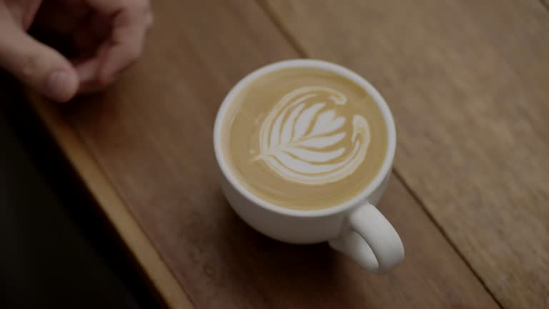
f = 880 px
In reality, the cup rim is 9.9 cm wide.
A grasp on the white ceramic cup requires a jaw opening of about 8.7 cm.
To grasp the latte coffee, the gripper must open about 9.0 cm.
The estimated distance from the latte coffee at [304, 139] to the coffee cup handle at [370, 240] is 7.2 cm.
